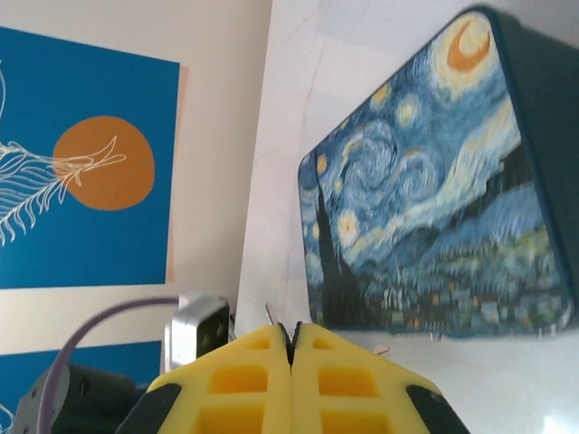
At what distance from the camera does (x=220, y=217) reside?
0.706 metres

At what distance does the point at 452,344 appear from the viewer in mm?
231

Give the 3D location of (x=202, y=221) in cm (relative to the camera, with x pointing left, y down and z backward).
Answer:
(16.5, 1.1, -69.5)

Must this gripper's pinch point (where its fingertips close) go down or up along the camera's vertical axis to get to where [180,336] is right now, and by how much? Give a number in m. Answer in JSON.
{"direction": "down", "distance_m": 0.052}

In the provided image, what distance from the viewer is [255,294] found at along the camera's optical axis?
23.07 inches

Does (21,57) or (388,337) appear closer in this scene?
(388,337)

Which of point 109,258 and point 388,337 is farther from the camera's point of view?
point 109,258

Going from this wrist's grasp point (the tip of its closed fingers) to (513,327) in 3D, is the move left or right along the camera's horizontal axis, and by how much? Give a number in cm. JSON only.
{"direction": "right", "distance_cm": 7.6}

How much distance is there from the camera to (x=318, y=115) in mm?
413

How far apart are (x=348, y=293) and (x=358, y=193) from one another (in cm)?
6.0

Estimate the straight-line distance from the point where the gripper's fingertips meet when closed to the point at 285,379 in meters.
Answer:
0.029

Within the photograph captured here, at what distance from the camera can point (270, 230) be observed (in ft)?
1.751

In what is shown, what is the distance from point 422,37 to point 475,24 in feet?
0.473

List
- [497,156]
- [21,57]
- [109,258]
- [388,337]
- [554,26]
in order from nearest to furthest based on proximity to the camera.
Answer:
[497,156], [554,26], [388,337], [21,57], [109,258]

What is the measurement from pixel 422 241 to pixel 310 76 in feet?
1.097

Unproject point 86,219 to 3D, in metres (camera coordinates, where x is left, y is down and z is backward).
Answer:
(0.350, 0.006, -0.616)

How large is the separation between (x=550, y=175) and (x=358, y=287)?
11.2 centimetres

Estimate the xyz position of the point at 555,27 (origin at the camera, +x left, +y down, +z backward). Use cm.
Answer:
(-13.9, -9.8, -18.3)

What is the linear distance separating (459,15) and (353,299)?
0.150 meters

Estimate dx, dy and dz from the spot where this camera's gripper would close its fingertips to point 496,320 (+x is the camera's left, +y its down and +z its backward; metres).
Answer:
(-0.074, 0.004, -0.032)

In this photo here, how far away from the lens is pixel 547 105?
0.426 ft

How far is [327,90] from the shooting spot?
15.57 inches

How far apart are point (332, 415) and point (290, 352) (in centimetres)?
1.8

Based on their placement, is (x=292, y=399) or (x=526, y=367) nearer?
(x=292, y=399)

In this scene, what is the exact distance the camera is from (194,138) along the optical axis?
653 millimetres

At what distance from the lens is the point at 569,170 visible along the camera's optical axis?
0.125m

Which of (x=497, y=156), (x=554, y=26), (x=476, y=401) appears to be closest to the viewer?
(x=497, y=156)
